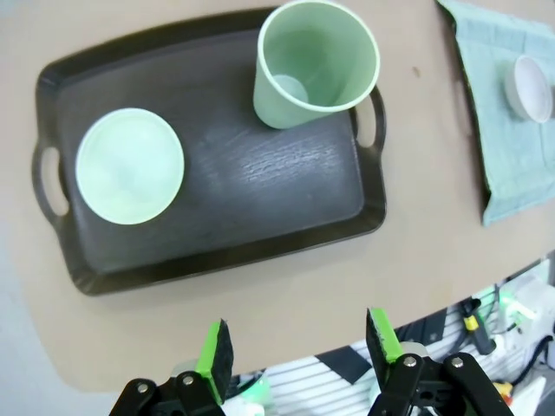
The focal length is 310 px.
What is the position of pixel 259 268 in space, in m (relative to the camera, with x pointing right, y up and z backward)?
(-0.016, -0.067, -0.387)

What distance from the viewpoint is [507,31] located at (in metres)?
0.377

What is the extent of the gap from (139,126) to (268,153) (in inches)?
5.95

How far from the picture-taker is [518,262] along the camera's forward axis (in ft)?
1.603

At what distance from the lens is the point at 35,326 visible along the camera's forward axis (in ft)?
1.015

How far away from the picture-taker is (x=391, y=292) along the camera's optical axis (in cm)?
45.0

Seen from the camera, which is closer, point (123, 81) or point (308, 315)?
point (123, 81)

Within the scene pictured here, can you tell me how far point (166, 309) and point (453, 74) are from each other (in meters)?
0.554

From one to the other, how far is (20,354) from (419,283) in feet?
2.004

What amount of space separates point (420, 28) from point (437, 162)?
0.218 m

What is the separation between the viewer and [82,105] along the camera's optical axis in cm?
29.7

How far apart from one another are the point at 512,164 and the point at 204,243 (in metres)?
0.496

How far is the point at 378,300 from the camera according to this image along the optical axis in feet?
1.459

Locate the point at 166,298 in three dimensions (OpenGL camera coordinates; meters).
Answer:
(-0.129, -0.102, -0.358)

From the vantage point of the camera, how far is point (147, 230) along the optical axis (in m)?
0.336

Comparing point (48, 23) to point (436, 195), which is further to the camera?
point (436, 195)

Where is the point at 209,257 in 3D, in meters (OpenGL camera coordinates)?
(-0.073, -0.050, -0.359)

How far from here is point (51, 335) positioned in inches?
12.49

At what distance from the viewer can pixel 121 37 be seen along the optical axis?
29.4 cm

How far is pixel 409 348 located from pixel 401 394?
2.6 centimetres

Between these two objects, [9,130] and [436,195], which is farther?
[436,195]
